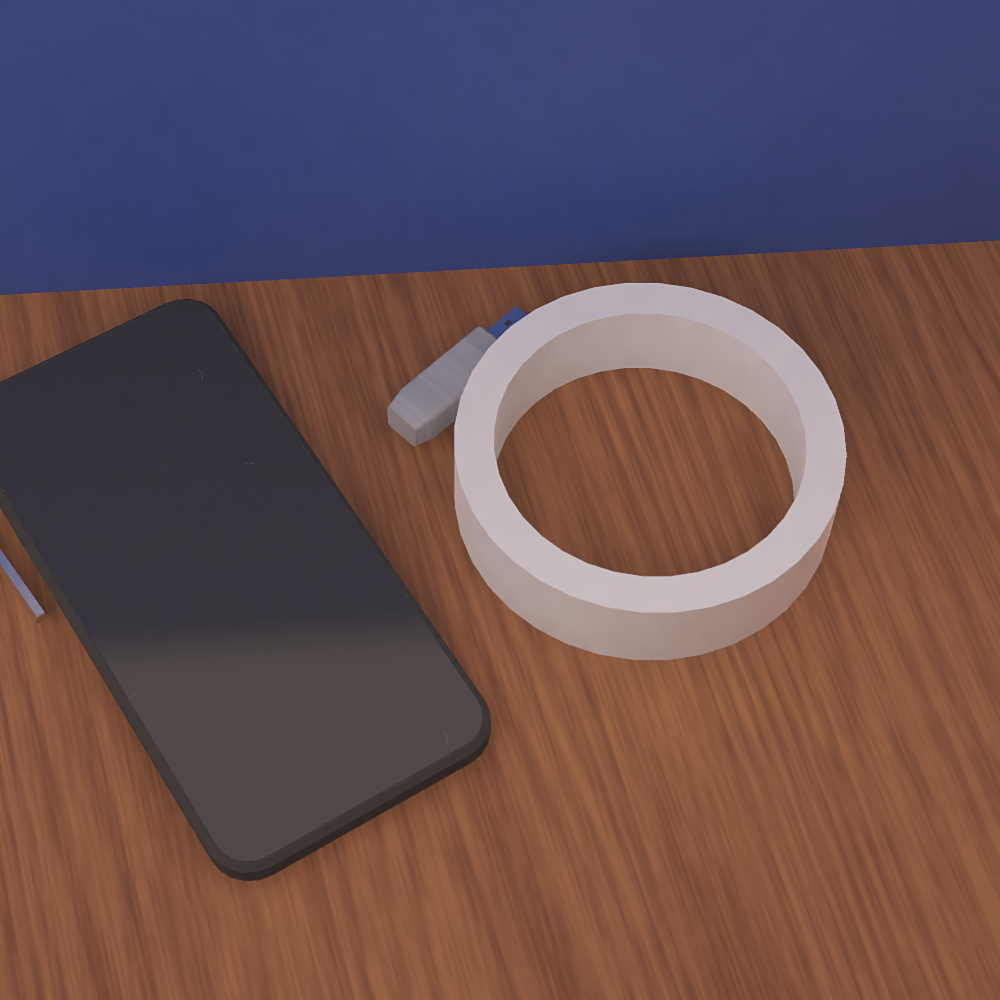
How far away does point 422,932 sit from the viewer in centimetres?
51.3

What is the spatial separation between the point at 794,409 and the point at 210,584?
0.149 m

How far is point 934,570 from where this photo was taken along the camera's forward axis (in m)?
0.563

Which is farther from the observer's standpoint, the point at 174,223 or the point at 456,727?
the point at 174,223

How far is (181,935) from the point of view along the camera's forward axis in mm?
512

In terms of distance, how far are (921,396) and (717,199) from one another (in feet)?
0.241

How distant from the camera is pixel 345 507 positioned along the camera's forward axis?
1.840ft

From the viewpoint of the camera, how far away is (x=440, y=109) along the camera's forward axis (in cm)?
55.4

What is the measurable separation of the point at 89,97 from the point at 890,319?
21.5 centimetres

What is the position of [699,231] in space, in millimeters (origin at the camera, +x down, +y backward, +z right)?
(-71, -603, 53)

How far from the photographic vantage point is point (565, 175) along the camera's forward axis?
1.900ft

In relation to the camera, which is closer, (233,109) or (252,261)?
(233,109)

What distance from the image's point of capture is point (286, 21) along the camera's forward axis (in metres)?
0.524

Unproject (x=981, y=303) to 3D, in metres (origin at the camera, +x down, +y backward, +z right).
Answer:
(-0.052, -0.606, 0.128)

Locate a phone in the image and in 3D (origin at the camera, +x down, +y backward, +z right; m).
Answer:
(228, 591), at (0.022, -0.548, -0.065)

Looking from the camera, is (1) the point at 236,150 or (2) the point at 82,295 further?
(2) the point at 82,295

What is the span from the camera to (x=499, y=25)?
530 millimetres

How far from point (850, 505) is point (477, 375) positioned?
9.9cm
